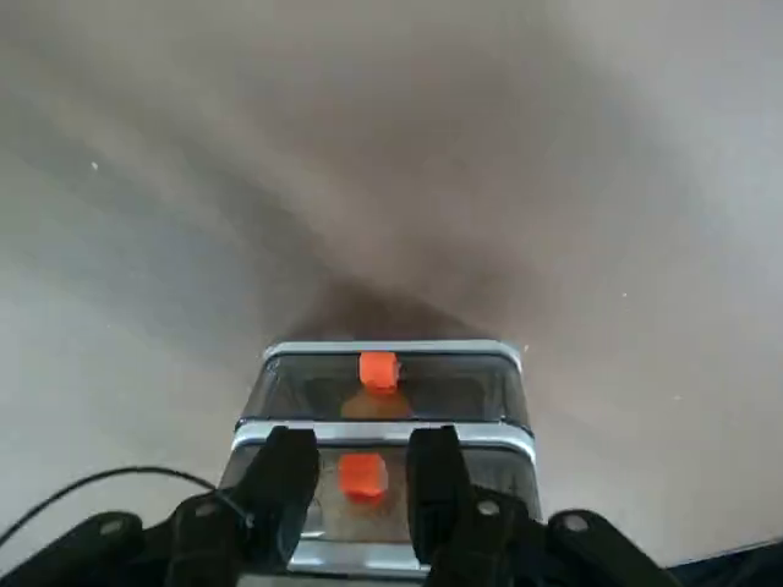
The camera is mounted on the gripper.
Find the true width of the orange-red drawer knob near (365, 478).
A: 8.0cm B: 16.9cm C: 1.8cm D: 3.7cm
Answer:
C
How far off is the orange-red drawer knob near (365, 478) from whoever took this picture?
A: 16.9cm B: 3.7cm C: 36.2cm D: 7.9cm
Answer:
A
